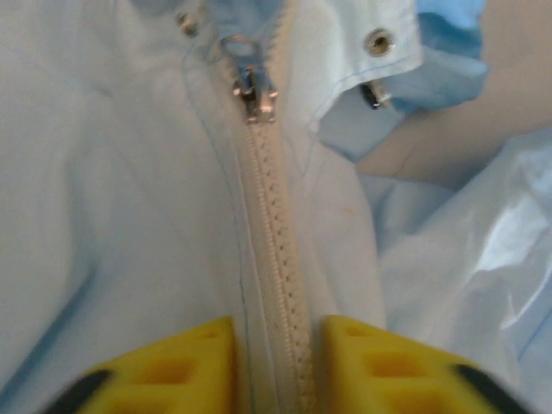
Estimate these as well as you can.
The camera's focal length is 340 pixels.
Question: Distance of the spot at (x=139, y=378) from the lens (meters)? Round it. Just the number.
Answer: 0.06

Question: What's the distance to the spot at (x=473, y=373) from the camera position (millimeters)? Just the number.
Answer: 62

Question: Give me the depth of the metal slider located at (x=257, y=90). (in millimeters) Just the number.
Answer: 86

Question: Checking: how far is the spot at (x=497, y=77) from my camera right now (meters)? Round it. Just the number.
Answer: 0.26

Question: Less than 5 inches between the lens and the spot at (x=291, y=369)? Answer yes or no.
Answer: Yes

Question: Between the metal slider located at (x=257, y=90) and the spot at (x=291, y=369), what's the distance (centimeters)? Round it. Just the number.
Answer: 7

